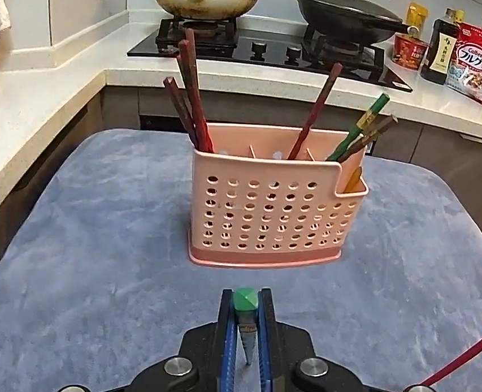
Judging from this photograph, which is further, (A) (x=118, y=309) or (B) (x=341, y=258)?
(B) (x=341, y=258)

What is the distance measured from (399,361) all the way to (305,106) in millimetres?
606

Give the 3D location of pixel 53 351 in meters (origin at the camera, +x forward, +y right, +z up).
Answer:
(0.269, -0.178, -0.145)

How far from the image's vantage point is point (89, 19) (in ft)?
2.809

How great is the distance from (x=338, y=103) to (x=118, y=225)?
0.571 m

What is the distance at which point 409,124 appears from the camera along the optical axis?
0.797 m

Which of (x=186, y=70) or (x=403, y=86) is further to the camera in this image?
(x=403, y=86)

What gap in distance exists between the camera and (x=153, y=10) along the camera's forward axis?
115.1 centimetres

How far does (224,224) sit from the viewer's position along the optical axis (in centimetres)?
35.2

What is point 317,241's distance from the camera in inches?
15.18

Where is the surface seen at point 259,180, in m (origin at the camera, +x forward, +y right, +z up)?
(0.315, 0.017, 0.014)

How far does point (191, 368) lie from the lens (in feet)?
0.238

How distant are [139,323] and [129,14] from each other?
121.4cm

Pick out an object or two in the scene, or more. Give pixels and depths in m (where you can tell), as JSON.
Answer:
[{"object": "slim green chopstick", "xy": [245, 301]}, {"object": "pink perforated plastic utensil basket", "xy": [274, 209], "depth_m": 0.341}, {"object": "grey-blue plush cloth", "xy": [87, 270], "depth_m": 0.353}]

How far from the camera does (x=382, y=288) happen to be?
385 mm

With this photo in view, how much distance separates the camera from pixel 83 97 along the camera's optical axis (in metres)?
0.627

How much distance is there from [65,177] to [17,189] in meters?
0.078

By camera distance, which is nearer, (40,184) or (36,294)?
(36,294)
